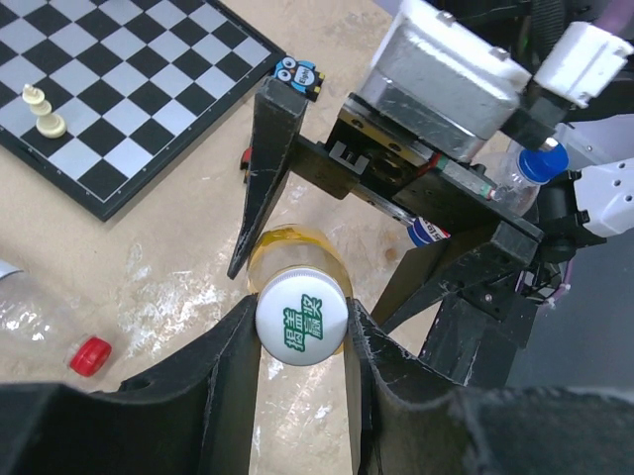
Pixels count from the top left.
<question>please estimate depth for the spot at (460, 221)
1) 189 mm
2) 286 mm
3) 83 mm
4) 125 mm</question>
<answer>1</answer>
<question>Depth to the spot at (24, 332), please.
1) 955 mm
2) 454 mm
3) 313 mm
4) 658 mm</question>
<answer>3</answer>
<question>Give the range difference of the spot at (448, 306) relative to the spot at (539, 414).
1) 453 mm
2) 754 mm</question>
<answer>1</answer>
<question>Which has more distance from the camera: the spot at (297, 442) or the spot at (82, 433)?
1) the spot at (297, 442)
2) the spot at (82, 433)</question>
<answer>1</answer>
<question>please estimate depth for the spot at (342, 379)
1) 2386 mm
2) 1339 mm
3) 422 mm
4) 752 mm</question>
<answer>3</answer>
